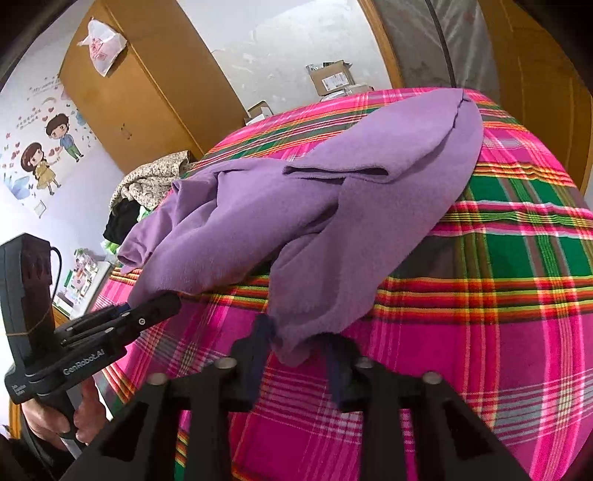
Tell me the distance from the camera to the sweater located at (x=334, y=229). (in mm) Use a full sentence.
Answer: The sweater located at (x=334, y=229) lies at roughly 131 millimeters from the camera.
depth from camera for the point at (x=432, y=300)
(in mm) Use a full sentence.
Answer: The z-distance from the camera to the point at (x=432, y=300) is 117 millimeters.
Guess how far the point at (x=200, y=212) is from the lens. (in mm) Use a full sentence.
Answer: The point at (x=200, y=212) appears at a camera distance of 236 millimeters.
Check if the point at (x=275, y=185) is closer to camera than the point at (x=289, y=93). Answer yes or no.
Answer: yes
